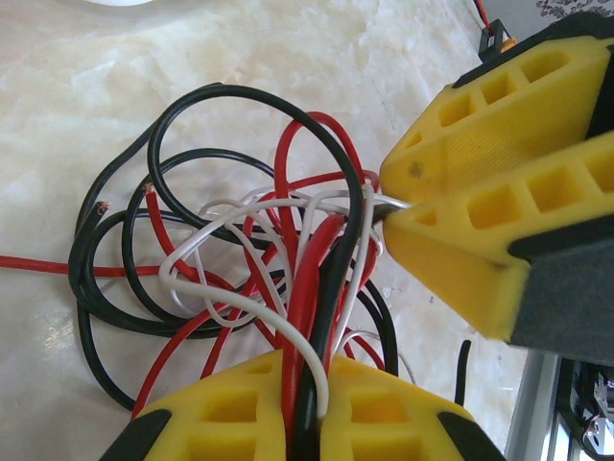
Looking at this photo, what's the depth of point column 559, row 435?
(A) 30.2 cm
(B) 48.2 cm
A
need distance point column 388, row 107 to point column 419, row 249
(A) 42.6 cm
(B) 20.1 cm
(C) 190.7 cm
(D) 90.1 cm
B
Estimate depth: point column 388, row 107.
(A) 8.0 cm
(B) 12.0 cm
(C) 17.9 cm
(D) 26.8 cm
D
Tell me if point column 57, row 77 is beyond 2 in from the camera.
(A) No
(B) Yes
B
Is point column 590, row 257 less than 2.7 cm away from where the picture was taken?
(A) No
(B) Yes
A
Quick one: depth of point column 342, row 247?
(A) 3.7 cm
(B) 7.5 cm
B
